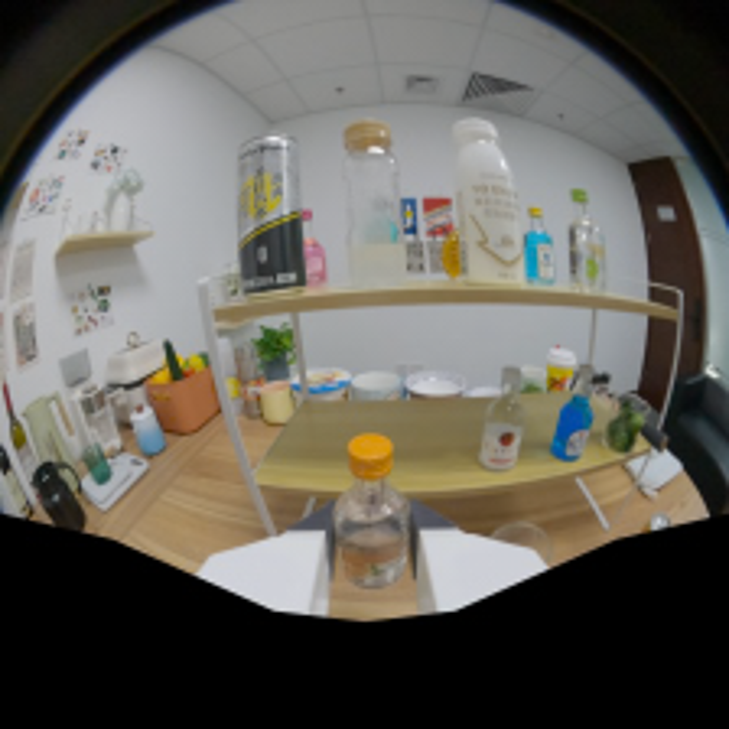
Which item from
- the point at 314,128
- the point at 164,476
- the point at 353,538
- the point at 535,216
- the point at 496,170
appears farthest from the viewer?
the point at 314,128

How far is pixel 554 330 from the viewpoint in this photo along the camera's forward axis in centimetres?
187.9

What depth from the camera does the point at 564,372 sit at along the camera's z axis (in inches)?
23.70

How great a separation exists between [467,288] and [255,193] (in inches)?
6.72

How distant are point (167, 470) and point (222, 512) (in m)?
0.22

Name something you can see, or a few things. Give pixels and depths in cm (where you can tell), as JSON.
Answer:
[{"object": "white bottle", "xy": [483, 203], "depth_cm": 16.7}, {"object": "wooden lid", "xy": [366, 135], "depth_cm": 16.4}, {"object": "two-level wooden shelf", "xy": [440, 297], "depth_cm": 17.7}, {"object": "blue bottle", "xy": [571, 427], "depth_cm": 21.7}, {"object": "clear glass", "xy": [522, 535]}, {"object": "small red-labelled bottle", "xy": [502, 437], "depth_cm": 22.3}]

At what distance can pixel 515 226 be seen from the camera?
169mm

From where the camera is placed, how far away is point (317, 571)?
0.228 ft

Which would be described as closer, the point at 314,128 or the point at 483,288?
the point at 483,288

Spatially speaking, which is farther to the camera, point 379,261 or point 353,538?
point 379,261

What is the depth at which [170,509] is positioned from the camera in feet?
1.23

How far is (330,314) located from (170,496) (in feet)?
5.72

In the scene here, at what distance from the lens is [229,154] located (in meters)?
1.19

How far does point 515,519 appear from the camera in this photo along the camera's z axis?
1.106ft

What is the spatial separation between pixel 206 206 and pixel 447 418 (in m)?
1.48

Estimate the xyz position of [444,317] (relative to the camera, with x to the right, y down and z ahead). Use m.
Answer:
(0.567, -0.351, 1.954)

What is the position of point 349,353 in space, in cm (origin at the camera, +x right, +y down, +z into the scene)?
(-11.0, -9.9, 210.3)

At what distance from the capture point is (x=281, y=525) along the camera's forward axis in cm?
37.3
